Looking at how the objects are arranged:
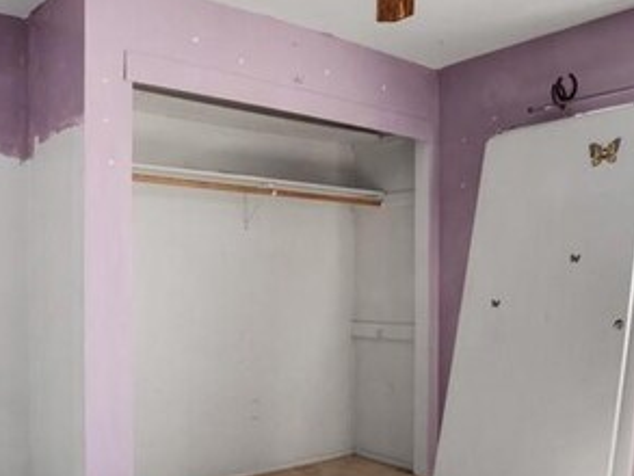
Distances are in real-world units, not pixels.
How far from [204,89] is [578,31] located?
1.89 m

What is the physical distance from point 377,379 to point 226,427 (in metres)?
1.09

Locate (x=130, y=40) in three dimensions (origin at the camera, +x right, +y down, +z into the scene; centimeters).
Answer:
(-78, -83, 309)

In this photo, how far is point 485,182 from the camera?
368 centimetres

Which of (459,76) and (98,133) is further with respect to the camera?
(459,76)

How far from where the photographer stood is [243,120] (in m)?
4.40

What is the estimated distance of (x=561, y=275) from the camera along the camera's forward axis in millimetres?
3152

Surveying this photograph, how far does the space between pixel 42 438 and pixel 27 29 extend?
6.58 ft

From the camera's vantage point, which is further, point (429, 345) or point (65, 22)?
point (429, 345)

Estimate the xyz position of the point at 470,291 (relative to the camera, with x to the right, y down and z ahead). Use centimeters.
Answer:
(81, 28, 357)

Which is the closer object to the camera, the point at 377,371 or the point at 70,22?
the point at 70,22

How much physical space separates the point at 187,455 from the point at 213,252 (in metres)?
1.22

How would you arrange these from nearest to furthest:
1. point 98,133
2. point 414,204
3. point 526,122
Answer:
point 98,133 < point 526,122 < point 414,204

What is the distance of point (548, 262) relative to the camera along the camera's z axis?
10.6ft

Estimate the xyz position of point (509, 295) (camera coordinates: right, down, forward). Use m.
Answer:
(0.95, 0.29, 3.35)

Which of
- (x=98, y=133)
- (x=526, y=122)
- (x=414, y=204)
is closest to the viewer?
(x=98, y=133)

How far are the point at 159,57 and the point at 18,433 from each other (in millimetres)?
1957

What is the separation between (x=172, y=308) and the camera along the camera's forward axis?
13.4 ft

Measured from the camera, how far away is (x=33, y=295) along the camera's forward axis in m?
3.48

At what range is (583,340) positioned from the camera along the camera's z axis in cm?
299

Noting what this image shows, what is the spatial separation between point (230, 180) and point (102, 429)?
163 cm

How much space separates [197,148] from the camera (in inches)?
172

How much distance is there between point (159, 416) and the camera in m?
3.96
